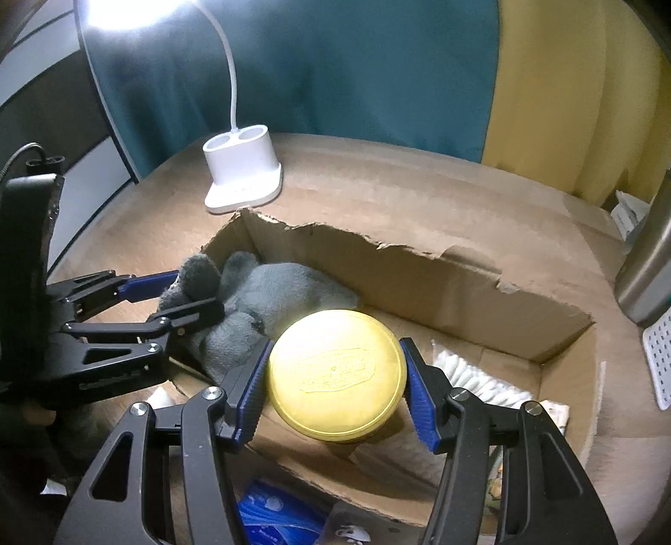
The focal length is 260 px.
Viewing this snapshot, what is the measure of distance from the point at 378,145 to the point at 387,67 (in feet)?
0.439

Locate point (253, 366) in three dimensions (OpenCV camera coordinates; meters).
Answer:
(-0.031, 0.035, 0.090)

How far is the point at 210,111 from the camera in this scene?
1.522ft

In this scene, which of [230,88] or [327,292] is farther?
[230,88]

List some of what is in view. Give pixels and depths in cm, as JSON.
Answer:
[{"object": "jar", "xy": [336, 374], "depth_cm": 9.7}, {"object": "torn cardboard box", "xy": [424, 288], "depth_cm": 15.5}, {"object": "grey plush toy", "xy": [270, 297], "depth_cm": 16.8}]

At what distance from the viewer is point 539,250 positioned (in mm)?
223

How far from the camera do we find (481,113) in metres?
0.275

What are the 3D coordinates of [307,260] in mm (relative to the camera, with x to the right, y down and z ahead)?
(-21, -9, 190)

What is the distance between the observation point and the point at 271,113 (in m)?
0.427

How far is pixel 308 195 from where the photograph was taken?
313 mm

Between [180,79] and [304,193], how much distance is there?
45.8cm

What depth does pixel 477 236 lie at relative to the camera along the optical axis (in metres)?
0.244

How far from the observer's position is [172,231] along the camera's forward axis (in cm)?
30.2

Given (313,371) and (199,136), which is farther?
(199,136)

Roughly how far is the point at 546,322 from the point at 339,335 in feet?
0.419

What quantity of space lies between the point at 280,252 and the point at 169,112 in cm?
56.0

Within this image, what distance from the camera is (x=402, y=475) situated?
10.9 centimetres

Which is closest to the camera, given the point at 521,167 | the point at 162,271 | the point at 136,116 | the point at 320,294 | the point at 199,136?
the point at 320,294
